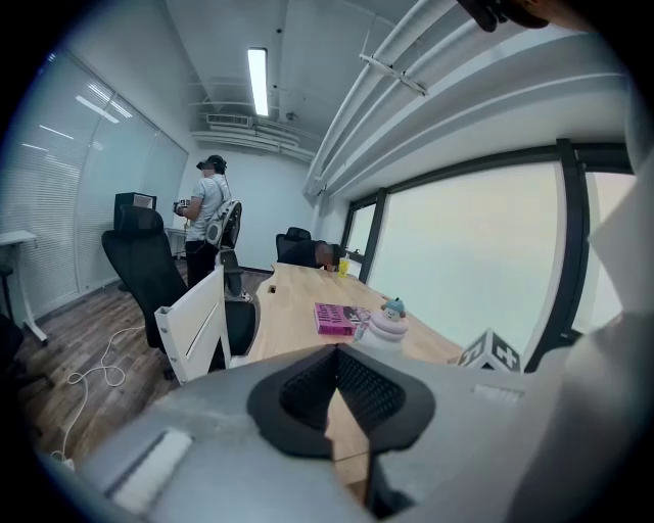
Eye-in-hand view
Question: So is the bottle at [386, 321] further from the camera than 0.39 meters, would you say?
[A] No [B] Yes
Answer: A

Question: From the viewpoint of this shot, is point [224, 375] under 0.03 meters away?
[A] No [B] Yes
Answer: A

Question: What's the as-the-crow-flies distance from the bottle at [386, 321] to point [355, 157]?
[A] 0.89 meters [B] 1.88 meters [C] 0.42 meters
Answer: B

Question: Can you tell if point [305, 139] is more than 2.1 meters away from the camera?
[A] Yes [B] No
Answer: A

